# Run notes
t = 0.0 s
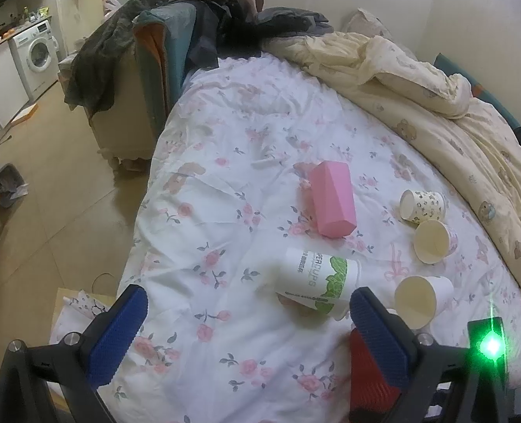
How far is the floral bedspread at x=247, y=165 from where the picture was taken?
The floral bedspread at x=247, y=165 has a depth from the camera of 35.4 centimetres.
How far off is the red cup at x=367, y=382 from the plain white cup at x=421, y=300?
The 3D distance between the plain white cup at x=421, y=300 and the red cup at x=367, y=382 comes to 12.2 centimetres.
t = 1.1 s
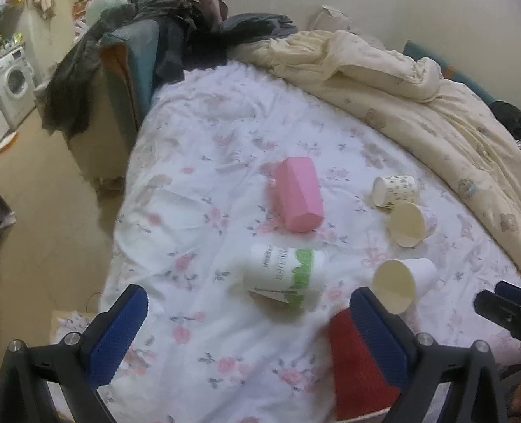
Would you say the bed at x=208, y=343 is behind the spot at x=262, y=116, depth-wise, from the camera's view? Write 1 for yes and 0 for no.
0
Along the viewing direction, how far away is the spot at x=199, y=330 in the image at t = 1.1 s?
The picture puts the spot at x=199, y=330 in the image at t = 1.1 s at a depth of 22.8 centimetres.
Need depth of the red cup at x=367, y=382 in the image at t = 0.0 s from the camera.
Looking through the camera, the red cup at x=367, y=382 in the image at t = 0.0 s is about 17.8 centimetres away.
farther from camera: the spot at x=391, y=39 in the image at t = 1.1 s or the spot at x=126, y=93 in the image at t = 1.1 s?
For the spot at x=391, y=39 in the image at t = 1.1 s versus the spot at x=126, y=93 in the image at t = 1.1 s, the deeper object is the spot at x=391, y=39 in the image at t = 1.1 s.
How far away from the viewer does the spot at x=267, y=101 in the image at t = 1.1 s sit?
From where the picture was taken, the spot at x=267, y=101 in the image at t = 1.1 s is about 54.7 centimetres away.
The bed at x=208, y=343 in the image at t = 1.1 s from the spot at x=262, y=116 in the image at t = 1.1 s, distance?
The distance of the bed at x=208, y=343 in the image at t = 1.1 s from the spot at x=262, y=116 in the image at t = 1.1 s is about 45.7 centimetres.
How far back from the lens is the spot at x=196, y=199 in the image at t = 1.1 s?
The spot at x=196, y=199 in the image at t = 1.1 s sits 31.5 centimetres from the camera.
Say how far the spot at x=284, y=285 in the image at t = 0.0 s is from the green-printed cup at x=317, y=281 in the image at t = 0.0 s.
Straight-line distance, the spot at x=284, y=285 in the image at t = 0.0 s to the green-printed cup at x=317, y=281 in the image at t = 0.0 s: 3.4 centimetres.
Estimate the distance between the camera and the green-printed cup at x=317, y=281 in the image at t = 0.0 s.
By my estimate, the green-printed cup at x=317, y=281 in the image at t = 0.0 s is 22.3 centimetres from the camera.
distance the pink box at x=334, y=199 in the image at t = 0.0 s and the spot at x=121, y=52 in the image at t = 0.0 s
A string stretched from the pink box at x=334, y=199 in the image at t = 0.0 s to the spot at x=121, y=52 in the image at t = 0.0 s would measure 66.3 centimetres.
